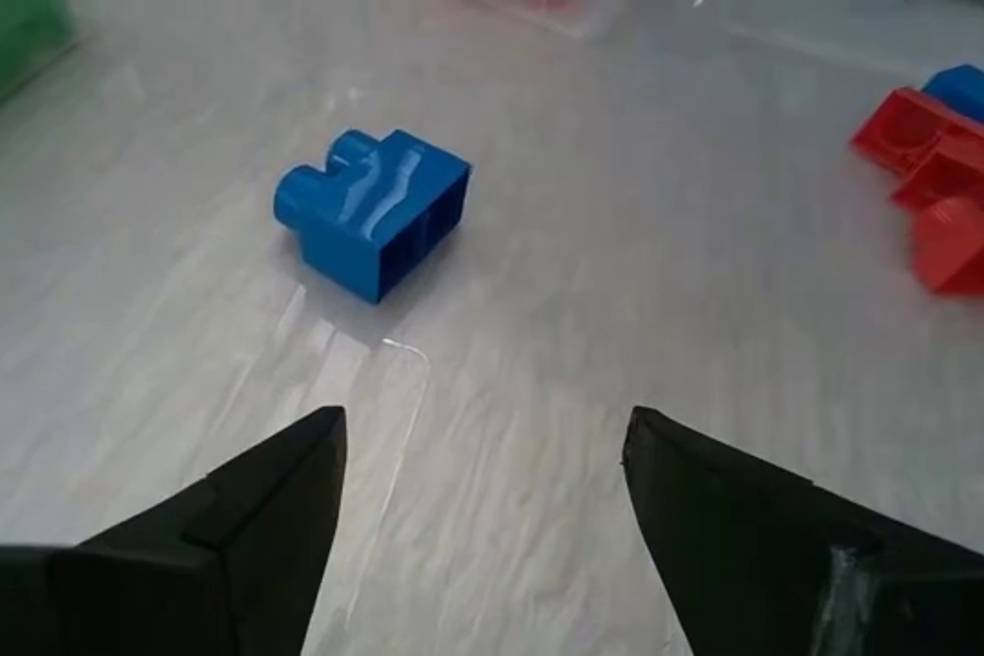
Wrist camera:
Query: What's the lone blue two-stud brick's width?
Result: 68 millimeters
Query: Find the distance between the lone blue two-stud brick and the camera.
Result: 215 millimeters
